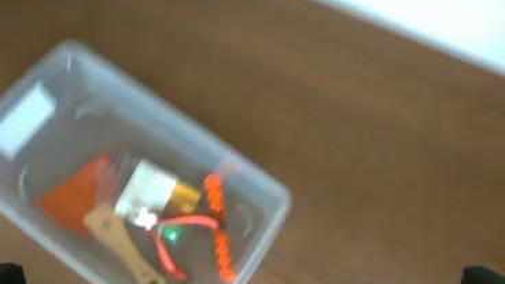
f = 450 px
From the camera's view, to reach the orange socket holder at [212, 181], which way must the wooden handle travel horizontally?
right
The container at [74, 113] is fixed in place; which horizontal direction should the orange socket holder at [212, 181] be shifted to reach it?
left
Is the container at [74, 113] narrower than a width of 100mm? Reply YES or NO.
NO.
